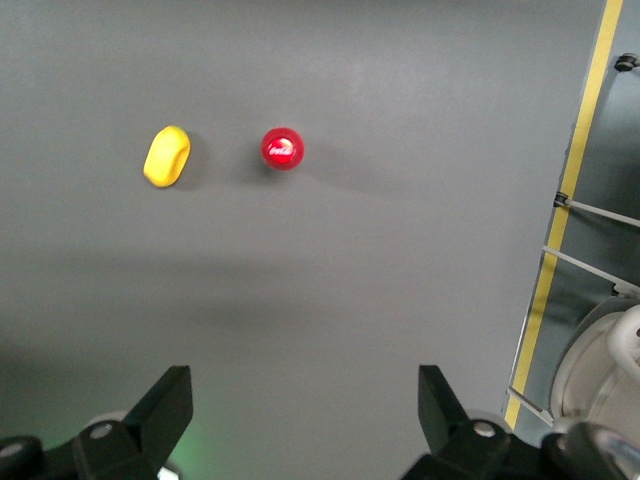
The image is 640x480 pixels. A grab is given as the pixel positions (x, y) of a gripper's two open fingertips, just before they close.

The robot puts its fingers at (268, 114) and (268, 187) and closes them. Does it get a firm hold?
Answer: Yes

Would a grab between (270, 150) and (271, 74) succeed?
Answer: No

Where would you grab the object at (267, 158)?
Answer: [[253, 155], [307, 149]]

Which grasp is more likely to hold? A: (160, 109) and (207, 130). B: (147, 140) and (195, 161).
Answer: B

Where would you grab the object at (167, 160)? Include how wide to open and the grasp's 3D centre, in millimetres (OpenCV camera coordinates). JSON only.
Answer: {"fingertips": [[148, 147], [191, 165]], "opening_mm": 61, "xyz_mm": [-212, -116, 526]}

